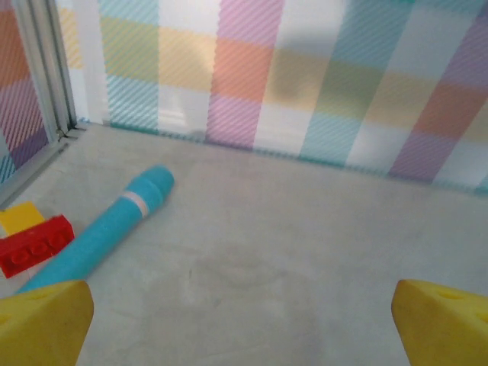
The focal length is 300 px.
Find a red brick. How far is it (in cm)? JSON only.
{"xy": [34, 244], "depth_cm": 27.8}
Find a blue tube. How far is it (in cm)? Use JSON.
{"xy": [107, 229], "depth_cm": 30.2}
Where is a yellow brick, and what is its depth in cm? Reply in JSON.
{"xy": [21, 218], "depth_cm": 29.5}
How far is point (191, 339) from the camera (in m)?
0.262
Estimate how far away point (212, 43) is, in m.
0.454
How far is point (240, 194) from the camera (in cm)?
42.8
